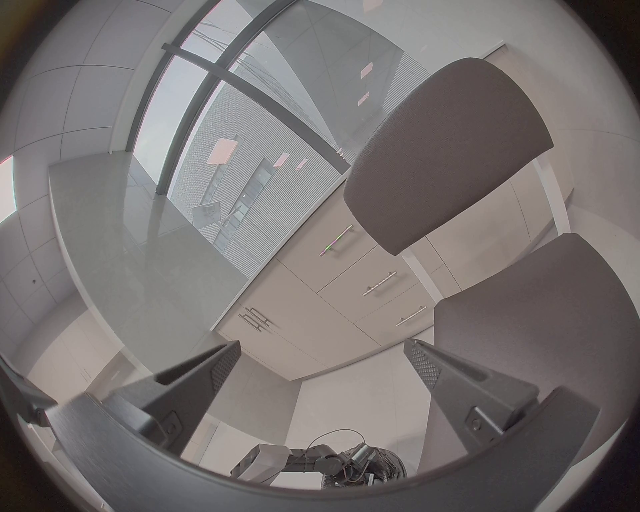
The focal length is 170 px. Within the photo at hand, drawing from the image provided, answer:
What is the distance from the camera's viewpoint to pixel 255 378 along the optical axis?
958mm

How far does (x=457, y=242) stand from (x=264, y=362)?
128.2 centimetres

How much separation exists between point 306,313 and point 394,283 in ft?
1.304

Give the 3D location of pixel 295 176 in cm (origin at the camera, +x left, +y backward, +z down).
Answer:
(14.0, -94.4, -46.1)

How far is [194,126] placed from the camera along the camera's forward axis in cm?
91.7

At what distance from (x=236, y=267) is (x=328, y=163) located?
3.666ft

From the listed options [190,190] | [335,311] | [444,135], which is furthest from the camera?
[190,190]

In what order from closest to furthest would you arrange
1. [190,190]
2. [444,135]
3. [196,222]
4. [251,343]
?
[444,135] → [251,343] → [190,190] → [196,222]

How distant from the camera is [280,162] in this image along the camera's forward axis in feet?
3.024

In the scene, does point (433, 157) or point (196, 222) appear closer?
point (433, 157)

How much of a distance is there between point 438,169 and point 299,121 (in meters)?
0.872

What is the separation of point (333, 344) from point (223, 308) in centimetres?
83.7

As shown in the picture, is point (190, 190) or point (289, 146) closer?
point (289, 146)

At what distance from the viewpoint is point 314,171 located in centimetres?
90.6

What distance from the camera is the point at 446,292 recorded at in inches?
23.05

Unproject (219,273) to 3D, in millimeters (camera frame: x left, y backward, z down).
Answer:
(814, -1283, 138)

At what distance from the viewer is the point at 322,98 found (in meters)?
0.723

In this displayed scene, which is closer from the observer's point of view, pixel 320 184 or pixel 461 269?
pixel 461 269

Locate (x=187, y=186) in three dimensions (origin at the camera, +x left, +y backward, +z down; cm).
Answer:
(109.4, -115.3, -57.9)

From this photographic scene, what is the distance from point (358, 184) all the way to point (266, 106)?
0.943 metres

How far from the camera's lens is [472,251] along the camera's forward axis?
49.2cm

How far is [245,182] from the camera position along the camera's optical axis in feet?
3.379

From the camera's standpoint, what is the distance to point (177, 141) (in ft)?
3.128
